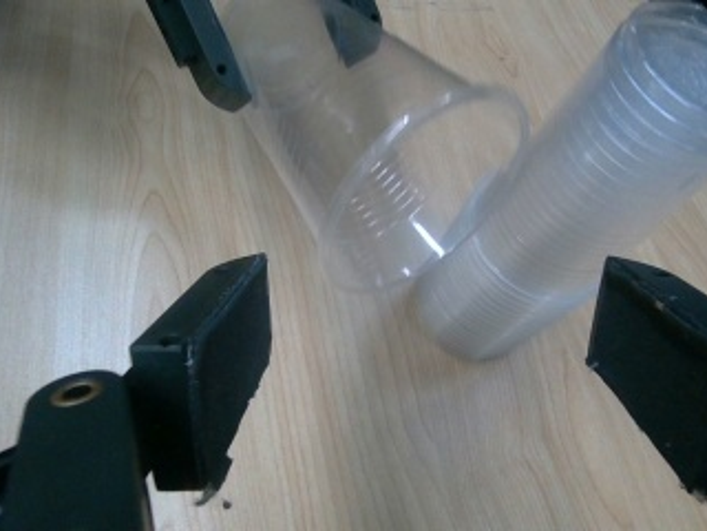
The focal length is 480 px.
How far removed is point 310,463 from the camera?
0.23 meters

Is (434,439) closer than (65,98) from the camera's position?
Yes

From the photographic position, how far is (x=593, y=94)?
137 mm

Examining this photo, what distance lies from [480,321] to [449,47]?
262mm

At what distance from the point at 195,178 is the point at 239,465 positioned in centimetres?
16.7

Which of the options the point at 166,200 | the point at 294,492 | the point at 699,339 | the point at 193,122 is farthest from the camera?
the point at 193,122

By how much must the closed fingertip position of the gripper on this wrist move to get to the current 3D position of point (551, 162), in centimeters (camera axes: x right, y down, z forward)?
(5.1, -4.1, 4.8)

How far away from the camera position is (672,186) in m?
0.14

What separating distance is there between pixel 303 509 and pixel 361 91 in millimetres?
189

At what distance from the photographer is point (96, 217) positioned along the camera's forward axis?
0.904 feet

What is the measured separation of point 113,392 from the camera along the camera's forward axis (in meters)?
0.06

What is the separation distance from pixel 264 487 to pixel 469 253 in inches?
5.69

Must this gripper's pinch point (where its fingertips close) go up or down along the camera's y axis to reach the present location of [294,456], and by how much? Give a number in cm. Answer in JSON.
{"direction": "down", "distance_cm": 8.6}

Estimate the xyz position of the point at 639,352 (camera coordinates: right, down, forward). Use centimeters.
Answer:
(5.1, 1.6, 8.3)

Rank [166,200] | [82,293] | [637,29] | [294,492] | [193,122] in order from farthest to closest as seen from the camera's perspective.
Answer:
[193,122] → [166,200] → [82,293] → [294,492] → [637,29]

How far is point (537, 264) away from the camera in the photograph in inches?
7.11

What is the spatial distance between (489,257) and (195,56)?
0.13m

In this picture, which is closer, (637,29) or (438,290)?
(637,29)

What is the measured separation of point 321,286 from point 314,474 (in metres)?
0.10

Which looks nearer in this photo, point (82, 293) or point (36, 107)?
point (82, 293)

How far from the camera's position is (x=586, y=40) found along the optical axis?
0.42 m

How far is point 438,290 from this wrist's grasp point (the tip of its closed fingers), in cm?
13.6

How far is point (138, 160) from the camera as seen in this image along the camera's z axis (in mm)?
296

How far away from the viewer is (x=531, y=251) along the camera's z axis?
0.586ft

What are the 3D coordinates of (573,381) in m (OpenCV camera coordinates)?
(0.130, 0.069, 0.275)

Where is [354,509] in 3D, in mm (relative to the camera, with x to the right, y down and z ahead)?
(1, 116, 229)

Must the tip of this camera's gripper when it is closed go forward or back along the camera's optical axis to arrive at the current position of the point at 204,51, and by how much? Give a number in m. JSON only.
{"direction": "forward", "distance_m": 0.036}
